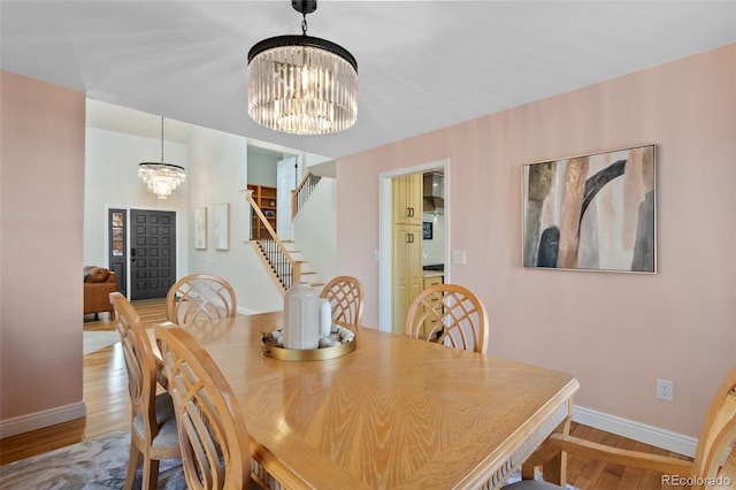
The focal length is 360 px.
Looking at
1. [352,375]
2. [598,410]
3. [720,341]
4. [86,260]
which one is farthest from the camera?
[86,260]

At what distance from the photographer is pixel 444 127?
3230 millimetres

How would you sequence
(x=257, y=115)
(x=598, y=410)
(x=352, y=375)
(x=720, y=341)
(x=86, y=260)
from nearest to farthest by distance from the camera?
(x=352, y=375) < (x=257, y=115) < (x=720, y=341) < (x=598, y=410) < (x=86, y=260)

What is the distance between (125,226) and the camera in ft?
25.2

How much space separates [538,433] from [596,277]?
5.67 feet

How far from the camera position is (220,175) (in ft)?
23.4

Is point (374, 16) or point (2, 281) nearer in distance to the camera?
point (374, 16)

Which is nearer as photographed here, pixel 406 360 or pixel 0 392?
pixel 406 360

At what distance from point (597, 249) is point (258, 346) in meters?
2.16

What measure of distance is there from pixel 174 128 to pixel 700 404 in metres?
8.79

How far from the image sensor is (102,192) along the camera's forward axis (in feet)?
24.2

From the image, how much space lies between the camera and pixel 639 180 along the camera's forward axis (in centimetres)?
217

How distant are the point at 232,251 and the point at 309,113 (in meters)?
5.77

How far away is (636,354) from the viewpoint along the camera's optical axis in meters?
2.22

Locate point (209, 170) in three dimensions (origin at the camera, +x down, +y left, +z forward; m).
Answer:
(-1.55, 3.31, 7.45)

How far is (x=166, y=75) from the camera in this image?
228 cm

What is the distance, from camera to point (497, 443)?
83 cm

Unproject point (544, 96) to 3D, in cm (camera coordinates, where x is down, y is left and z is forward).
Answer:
(-107, -126, 255)

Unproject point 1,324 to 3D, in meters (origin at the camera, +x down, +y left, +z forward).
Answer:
(0.49, 2.24, 2.18)

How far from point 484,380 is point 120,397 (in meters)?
2.88

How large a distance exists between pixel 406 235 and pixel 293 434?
3528 mm

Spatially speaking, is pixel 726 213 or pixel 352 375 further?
pixel 726 213

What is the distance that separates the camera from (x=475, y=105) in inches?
108
